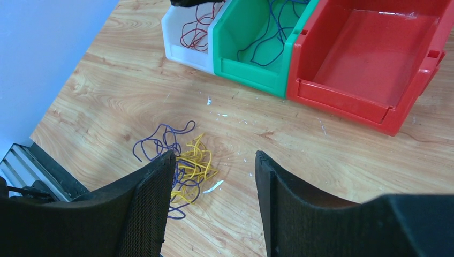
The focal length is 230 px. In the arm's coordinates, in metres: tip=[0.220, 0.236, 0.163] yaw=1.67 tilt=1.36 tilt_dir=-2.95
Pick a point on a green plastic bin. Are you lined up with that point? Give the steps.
Green plastic bin: pixel (240, 28)
Spot straight below the gripper: (274, 197)
Error right in the image ≈ -0.014 m
Error up in the image ≈ 0.238 m
Image right, in the arm's axes = (cos(yaw), sin(yaw)) = (cos(1.67), sin(1.67)) = (-0.099, 0.995)
Image up, in the arm's axes = (-sin(yaw), cos(yaw)) = (-0.995, -0.099)
Move = error right × image right + error up × image up = -0.014 × (-0.099, 0.995) + 0.238 × (-0.995, -0.099) = (-0.235, -0.037) m
New position = tip + move = (0.220, 0.236) + (-0.235, -0.037) = (-0.015, 0.199) m
Length of the move = √((-0.235)² + (-0.037)²) = 0.238 m
Lined up (within 0.02 m)? 0.238 ≥ 0.02, so no
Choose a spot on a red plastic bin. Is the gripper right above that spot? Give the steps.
Red plastic bin: pixel (369, 53)
Spot straight below the gripper: (274, 197)
Error right in the image ≈ 0.141 m
Error up in the image ≈ 0.163 m
Image right, in the arm's axes = (cos(yaw), sin(yaw)) = (cos(1.67), sin(1.67)) = (-0.099, 0.995)
Image up, in the arm's axes = (-sin(yaw), cos(yaw)) = (-0.995, -0.099)
Move = error right × image right + error up × image up = 0.141 × (-0.099, 0.995) + 0.163 × (-0.995, -0.099) = (-0.176, 0.124) m
New position = tip + move = (0.220, 0.236) + (-0.176, 0.124) = (0.044, 0.360) m
Length of the move = √((-0.176)² + 0.124²) = 0.215 m
Lined up (within 0.02 m)? 0.215 ≥ 0.02, so no
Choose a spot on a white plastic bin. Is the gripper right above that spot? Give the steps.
White plastic bin: pixel (180, 15)
Spot straight below the gripper: (274, 197)
Error right in the image ≈ -0.114 m
Error up in the image ≈ 0.298 m
Image right, in the arm's axes = (cos(yaw), sin(yaw)) = (cos(1.67), sin(1.67)) = (-0.099, 0.995)
Image up, in the arm's axes = (-sin(yaw), cos(yaw)) = (-0.995, -0.099)
Move = error right × image right + error up × image up = -0.114 × (-0.099, 0.995) + 0.298 × (-0.995, -0.099) = (-0.285, -0.143) m
New position = tip + move = (0.220, 0.236) + (-0.285, -0.143) = (-0.065, 0.093) m
Length of the move = √((-0.285)² + (-0.143)²) = 0.319 m
Lined up (within 0.02 m)? 0.319 ≥ 0.02, so no
